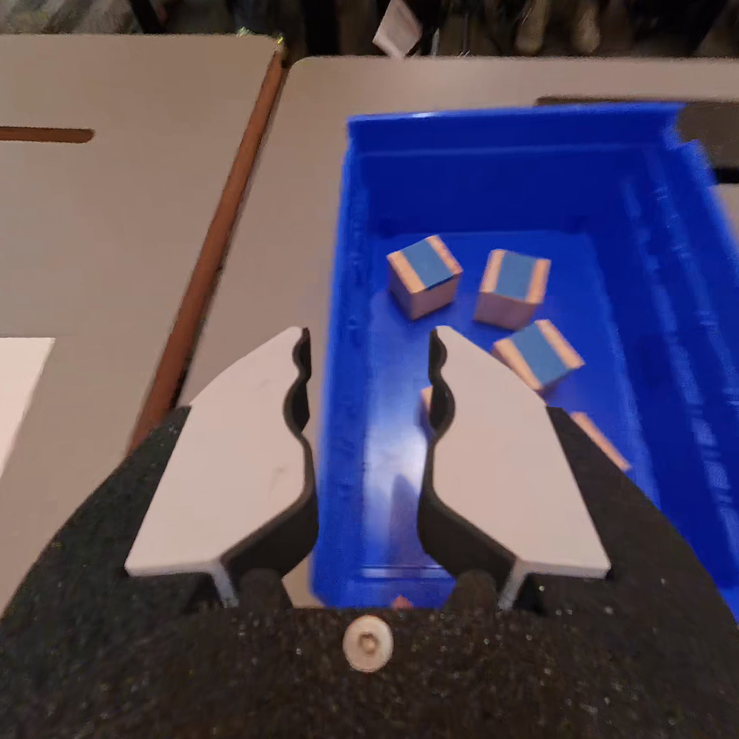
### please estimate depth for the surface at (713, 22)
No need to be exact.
Approximately 145 centimetres.

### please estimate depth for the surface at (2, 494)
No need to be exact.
Approximately 27 centimetres.

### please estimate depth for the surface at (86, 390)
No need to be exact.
Approximately 29 centimetres.

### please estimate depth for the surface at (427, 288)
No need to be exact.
Approximately 29 centimetres.

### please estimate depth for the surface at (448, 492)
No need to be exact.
Approximately 7 centimetres.

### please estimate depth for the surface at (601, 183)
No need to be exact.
Approximately 30 centimetres.

